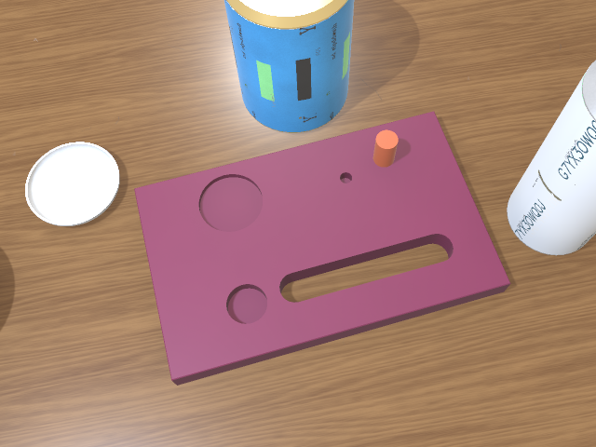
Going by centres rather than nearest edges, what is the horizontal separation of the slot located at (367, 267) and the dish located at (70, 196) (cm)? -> 20
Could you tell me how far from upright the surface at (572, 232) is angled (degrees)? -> 0
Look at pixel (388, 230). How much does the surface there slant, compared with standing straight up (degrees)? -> 90
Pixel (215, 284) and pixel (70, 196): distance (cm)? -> 12
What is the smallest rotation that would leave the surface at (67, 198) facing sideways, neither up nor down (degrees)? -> 90
